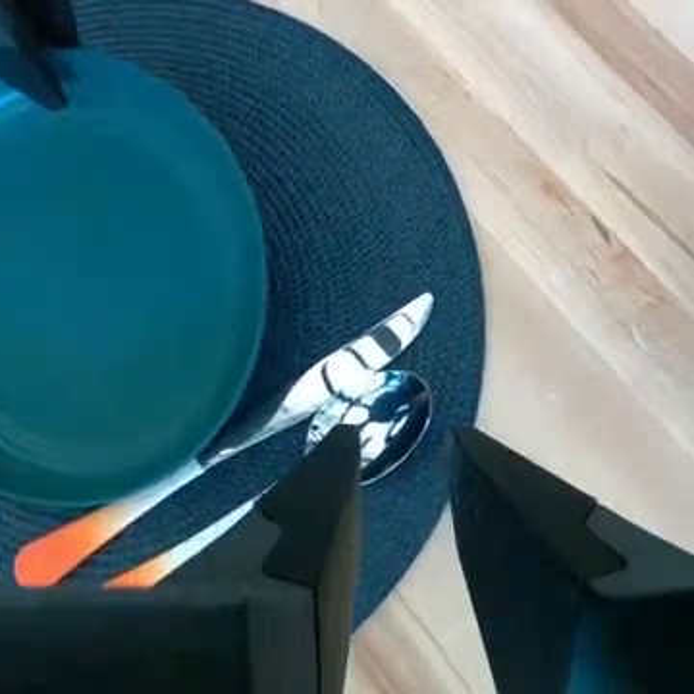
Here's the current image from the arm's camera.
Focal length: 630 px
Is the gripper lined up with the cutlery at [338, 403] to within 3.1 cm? No.
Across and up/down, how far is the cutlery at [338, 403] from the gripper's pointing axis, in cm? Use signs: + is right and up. -1.6, -6.4
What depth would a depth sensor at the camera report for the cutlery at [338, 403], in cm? 27.6
